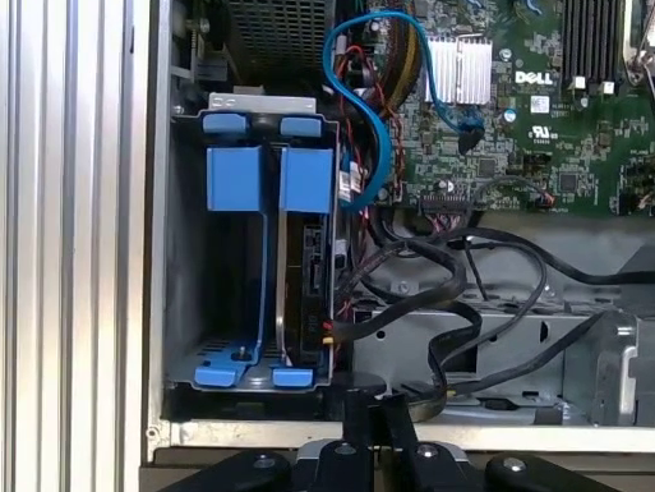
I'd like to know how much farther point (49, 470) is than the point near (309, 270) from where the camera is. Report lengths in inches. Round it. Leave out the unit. 5
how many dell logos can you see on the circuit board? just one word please one
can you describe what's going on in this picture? it's a look down into an open computer case, with a green dell circuit board at the top right and a drive bay with blue plastic parts on the left. black cables and a bright blue one run through the middle. the dark jaws of a gripper reach in from the bottom edge.
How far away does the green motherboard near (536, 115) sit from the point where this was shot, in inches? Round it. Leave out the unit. 14
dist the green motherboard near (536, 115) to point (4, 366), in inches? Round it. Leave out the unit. 16
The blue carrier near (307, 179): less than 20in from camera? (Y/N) Y
